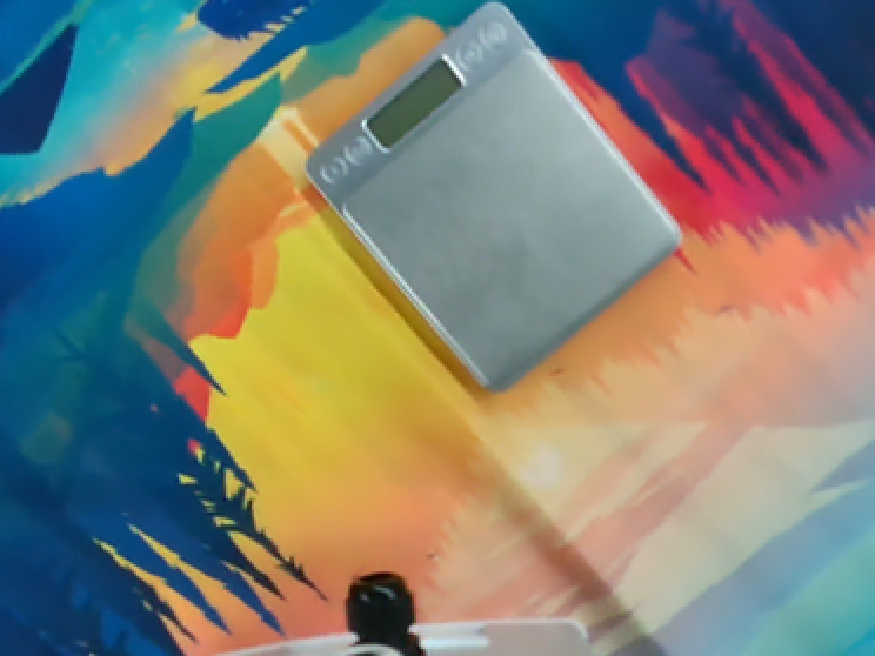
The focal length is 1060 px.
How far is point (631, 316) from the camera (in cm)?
47.1
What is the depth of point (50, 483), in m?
0.468
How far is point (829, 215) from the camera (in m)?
0.471
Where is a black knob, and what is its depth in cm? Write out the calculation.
Location: (382, 605)
Endpoints: (351, 631), (414, 618)
Size in the image = √((414 − 351)² + (631 − 618)²) = 64 px
Physical size ≈ 2.3 cm
Distance = focal length × physical size / size in the image = 1060 × 2.3 / 64 = 38.1 cm
